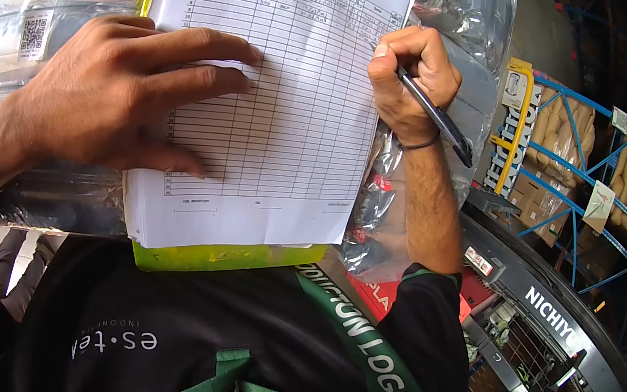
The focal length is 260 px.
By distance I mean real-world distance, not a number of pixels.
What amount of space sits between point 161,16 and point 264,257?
252mm

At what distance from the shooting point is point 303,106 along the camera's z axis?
0.20 meters

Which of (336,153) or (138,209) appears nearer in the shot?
(138,209)

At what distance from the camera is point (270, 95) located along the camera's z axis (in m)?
0.19

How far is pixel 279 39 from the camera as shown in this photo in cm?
17.0

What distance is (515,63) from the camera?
2.44 meters

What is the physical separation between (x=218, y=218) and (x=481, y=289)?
6.292ft

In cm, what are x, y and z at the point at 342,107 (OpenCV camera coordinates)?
(2.7, -7.9, 22.3)

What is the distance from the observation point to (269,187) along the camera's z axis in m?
0.23

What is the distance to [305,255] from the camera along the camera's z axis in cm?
31.4

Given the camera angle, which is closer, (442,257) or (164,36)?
(164,36)

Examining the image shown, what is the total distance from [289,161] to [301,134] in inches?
1.01

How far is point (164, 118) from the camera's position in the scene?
0.518 feet

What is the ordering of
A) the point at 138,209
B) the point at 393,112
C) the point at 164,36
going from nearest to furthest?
the point at 164,36 < the point at 138,209 < the point at 393,112

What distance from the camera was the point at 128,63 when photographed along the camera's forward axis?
0.09 metres

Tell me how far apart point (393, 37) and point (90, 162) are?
246 millimetres

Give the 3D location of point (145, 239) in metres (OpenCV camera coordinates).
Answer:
(-0.145, 0.037, 0.190)

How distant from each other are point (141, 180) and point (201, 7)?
13.7cm

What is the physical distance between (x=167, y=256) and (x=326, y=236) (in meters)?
0.17

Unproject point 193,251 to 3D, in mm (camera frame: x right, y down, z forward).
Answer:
(-121, 57, 241)

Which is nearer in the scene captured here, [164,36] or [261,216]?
[164,36]

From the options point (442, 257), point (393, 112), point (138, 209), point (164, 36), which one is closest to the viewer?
point (164, 36)

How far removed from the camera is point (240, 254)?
0.874 ft
